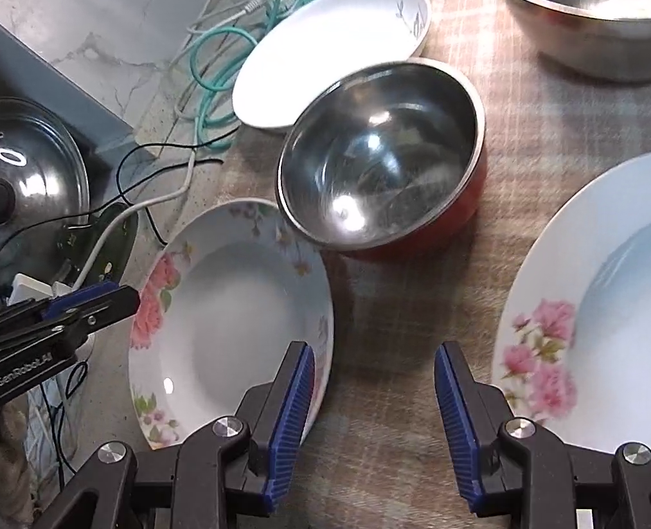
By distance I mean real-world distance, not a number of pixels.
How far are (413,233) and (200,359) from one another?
7.15 inches

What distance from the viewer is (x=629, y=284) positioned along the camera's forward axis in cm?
13.8

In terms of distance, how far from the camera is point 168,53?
47.5cm

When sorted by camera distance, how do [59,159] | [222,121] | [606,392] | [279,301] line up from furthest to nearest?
[59,159]
[222,121]
[279,301]
[606,392]

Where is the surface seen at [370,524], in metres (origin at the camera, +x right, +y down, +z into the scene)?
(0.019, 0.134, 0.173)

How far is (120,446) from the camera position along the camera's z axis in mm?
72

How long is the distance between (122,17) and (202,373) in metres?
0.46

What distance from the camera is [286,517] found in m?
0.22

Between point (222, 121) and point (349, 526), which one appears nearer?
point (349, 526)

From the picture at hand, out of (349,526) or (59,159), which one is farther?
(59,159)

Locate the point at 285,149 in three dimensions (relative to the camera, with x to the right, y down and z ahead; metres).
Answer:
(-0.023, -0.063, 0.212)

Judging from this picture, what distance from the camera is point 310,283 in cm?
20.7

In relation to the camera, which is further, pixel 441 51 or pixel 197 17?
pixel 197 17

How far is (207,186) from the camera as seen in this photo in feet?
1.28

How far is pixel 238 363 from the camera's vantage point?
24.9 centimetres

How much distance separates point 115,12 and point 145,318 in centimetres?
41.1

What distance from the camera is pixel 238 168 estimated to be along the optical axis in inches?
12.35

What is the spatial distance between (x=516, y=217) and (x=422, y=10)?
185mm

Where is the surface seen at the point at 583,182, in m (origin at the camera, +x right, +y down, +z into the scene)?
(0.134, -0.043, 0.172)

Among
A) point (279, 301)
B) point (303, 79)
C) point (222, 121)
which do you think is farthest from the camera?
point (222, 121)

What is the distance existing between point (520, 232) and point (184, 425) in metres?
0.23

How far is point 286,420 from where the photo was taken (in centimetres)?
8.7

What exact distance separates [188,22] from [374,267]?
509 mm
